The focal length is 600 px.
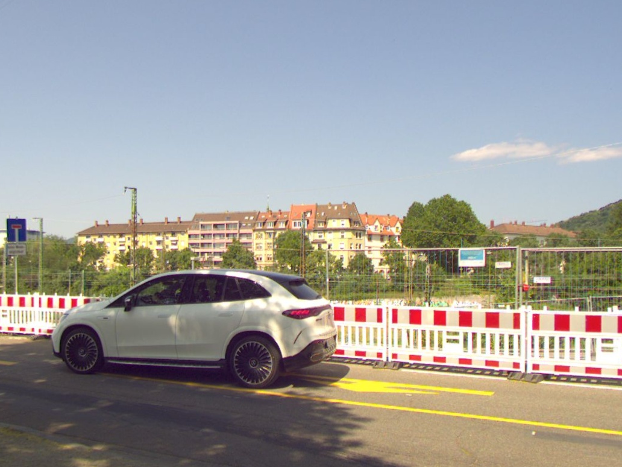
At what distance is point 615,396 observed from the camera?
342 inches

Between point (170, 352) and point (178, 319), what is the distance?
52 centimetres

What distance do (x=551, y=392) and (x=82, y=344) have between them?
23.1ft

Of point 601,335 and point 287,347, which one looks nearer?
point 287,347

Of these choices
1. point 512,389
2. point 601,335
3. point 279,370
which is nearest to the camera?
point 279,370

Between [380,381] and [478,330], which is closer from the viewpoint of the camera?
[380,381]

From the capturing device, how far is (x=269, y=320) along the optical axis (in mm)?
8545

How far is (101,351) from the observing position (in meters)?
9.19

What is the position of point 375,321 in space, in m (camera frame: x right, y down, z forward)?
(1.14, 1.55, 11.06)

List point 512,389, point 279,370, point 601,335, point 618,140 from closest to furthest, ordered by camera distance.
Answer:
point 279,370 → point 512,389 → point 601,335 → point 618,140

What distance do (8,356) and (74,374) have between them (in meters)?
2.67

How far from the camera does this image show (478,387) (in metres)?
9.14

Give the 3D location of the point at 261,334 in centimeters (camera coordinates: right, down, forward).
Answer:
(-72, 140, 858)

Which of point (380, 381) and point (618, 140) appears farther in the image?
point (618, 140)

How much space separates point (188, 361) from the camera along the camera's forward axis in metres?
8.82

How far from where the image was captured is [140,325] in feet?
29.6

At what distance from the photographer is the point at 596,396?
28.7ft

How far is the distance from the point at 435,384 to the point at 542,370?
6.17ft

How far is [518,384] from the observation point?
931 cm

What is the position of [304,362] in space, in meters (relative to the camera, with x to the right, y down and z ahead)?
(-0.10, 1.76, 8.52)

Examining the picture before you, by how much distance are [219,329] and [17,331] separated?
8.14m

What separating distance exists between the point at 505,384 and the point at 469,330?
51.0 inches

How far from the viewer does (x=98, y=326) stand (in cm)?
916
